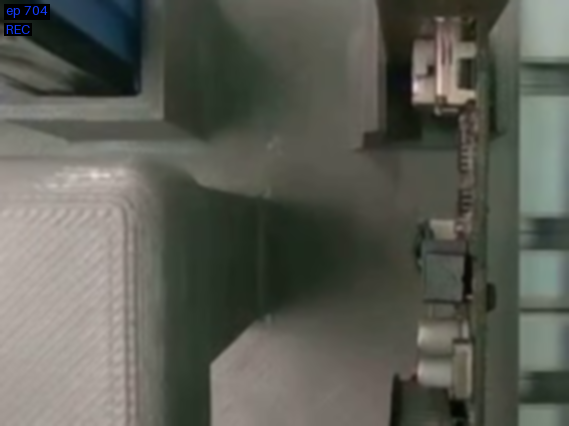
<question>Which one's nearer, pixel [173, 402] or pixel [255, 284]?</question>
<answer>Pixel [173, 402]</answer>
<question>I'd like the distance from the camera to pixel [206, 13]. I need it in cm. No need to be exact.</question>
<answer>20 centimeters</answer>
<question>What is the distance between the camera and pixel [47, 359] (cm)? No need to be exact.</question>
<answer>7 centimeters</answer>
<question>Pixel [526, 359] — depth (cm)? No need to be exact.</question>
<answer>21 centimeters</answer>
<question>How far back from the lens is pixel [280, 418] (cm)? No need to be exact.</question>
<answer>21 centimeters</answer>
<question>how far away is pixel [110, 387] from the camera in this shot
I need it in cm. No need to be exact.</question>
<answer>7 centimeters</answer>
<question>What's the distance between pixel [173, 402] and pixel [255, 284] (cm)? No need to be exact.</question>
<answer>12 centimeters</answer>
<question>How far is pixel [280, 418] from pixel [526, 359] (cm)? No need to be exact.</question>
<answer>6 centimeters</answer>
